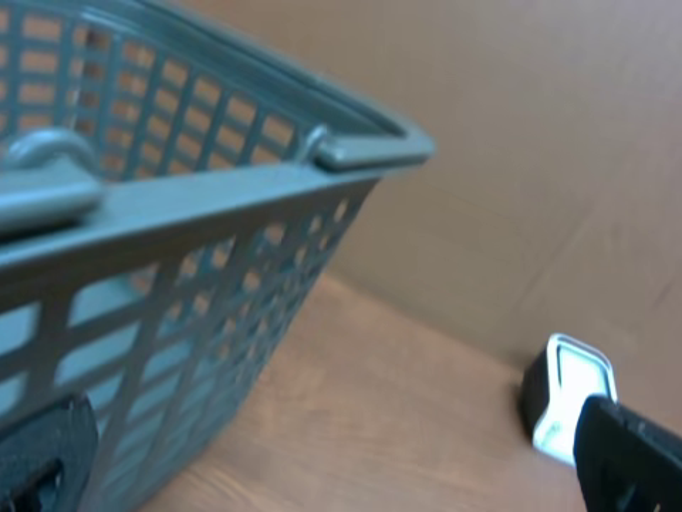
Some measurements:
State whether the grey basket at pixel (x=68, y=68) appears left or right of the gripper. Format: JSON
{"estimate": "left"}

What is the depth gap between the gripper fingertips and the grey basket, along the approach direction only in centimetres? Format: JSON
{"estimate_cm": 31.1}

My camera shows the grey basket; should I move up or down in this frame to point straight at it? Format: JSON
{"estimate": "up"}

